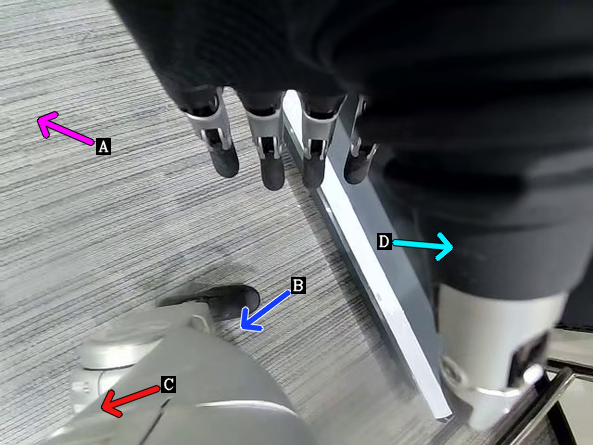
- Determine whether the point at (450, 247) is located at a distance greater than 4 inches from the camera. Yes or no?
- no
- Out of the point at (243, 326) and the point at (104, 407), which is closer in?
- the point at (104, 407)
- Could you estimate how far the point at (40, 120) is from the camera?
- 19.5 inches
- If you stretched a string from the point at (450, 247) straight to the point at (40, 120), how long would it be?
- 26.7 inches
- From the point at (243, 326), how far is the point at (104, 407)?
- 16.5 inches
